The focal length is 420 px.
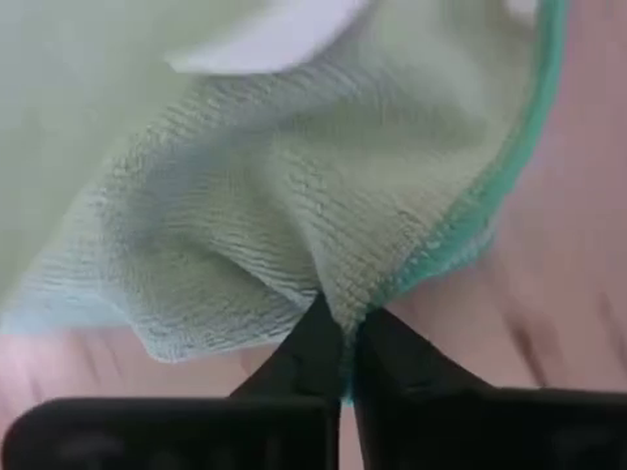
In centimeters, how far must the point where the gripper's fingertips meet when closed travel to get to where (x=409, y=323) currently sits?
2.5

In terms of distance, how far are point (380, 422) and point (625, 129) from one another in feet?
0.320

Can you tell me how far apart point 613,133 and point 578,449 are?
101 millimetres

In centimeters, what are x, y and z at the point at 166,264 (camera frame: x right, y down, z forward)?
(-4.5, 0.9, 12.8)

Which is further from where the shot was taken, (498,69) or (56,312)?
(56,312)

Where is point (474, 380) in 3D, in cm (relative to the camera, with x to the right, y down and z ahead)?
(2.4, 2.2, 6.4)

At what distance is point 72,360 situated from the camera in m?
0.146

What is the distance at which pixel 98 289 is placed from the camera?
0.130 meters

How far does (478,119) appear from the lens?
0.373 ft

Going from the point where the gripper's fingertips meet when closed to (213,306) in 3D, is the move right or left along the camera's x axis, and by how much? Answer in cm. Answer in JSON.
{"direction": "left", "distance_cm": 3.5}

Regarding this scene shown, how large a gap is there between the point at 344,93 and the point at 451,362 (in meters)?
0.077

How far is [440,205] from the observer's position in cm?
11.1

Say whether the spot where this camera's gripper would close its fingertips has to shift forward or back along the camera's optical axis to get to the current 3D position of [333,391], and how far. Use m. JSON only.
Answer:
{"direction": "back", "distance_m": 0.046}

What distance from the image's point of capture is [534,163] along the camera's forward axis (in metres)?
0.114

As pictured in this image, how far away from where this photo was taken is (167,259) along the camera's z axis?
0.129 metres

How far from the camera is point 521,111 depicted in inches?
4.44

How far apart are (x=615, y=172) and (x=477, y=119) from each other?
37mm

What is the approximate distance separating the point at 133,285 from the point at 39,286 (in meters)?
0.037

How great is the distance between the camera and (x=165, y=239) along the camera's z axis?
0.129m

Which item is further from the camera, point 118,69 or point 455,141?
point 118,69

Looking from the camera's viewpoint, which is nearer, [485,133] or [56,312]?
[485,133]

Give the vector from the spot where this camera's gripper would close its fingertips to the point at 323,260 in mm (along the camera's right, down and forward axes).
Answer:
(-3, -13, 0)

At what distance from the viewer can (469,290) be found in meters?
0.118

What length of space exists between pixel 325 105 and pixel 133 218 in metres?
0.066

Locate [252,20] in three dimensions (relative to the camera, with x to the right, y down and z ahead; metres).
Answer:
(-0.017, -0.061, 0.120)
